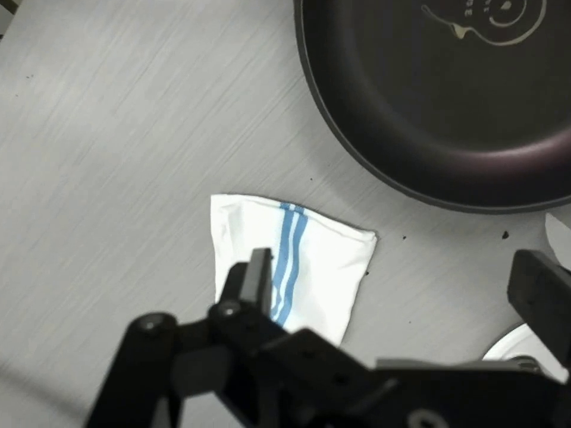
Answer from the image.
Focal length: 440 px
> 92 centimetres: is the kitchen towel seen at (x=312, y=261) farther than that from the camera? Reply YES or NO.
NO
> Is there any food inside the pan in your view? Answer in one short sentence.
No, there is no food visible in the pan.
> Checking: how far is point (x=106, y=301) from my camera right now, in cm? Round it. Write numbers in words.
fifty-two centimetres
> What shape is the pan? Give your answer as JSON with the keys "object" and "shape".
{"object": "pan", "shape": "round"}
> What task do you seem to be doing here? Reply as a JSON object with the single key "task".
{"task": "handling a cloth on the work surface"}
